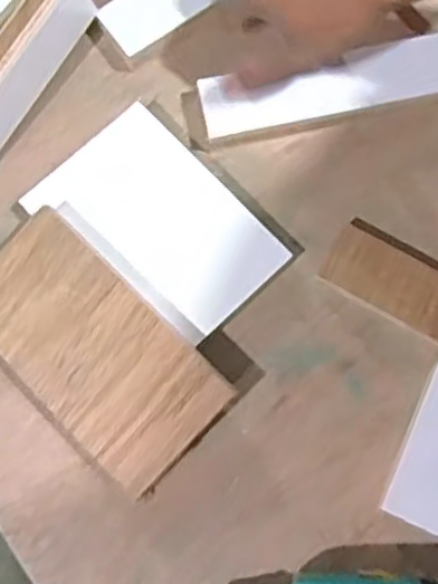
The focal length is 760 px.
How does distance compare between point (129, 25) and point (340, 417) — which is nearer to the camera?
point (340, 417)

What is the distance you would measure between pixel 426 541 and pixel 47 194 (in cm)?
36.8

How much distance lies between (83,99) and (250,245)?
191 millimetres

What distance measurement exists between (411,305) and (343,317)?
0.050 meters

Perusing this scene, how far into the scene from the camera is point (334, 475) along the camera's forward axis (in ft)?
1.766

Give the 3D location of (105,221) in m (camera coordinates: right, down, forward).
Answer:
(-0.085, -0.054, 0.575)

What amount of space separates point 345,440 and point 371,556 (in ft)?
0.257

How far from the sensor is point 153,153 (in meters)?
0.585

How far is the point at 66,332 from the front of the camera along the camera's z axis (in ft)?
1.790

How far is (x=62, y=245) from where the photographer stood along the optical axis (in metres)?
0.553

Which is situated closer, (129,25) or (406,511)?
(406,511)

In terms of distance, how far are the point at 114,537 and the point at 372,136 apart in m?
0.348

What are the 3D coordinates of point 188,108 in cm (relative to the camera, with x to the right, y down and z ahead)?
(-2.4, -14.8, 60.7)

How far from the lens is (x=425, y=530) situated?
52.5cm

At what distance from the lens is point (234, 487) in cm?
54.1

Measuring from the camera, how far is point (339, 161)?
58.5cm

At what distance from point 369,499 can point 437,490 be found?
0.046m

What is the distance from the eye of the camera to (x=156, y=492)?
1.777 feet

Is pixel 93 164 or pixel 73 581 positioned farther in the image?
pixel 93 164

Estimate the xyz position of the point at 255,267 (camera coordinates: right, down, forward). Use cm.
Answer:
(2.7, -1.9, 56.1)

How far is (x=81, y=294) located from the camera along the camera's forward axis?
0.548m
